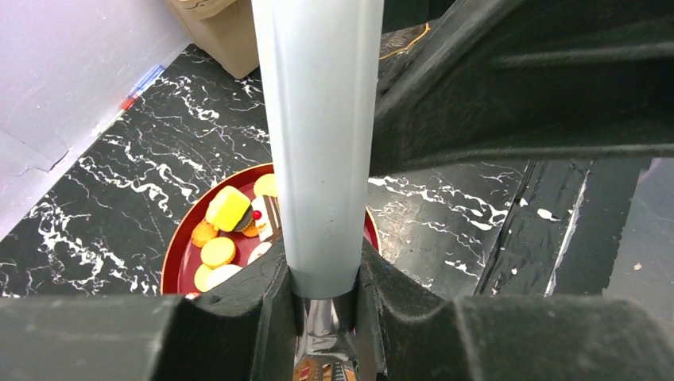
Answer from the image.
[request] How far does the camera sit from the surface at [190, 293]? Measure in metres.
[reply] 0.474 metres
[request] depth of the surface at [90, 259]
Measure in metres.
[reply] 0.534 metres
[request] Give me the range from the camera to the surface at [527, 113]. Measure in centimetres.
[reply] 7.5 centimetres
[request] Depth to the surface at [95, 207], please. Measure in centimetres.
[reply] 57.9 centimetres
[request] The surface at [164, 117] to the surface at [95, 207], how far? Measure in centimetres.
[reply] 20.0 centimetres
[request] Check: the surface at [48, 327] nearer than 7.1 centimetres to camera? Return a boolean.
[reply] true
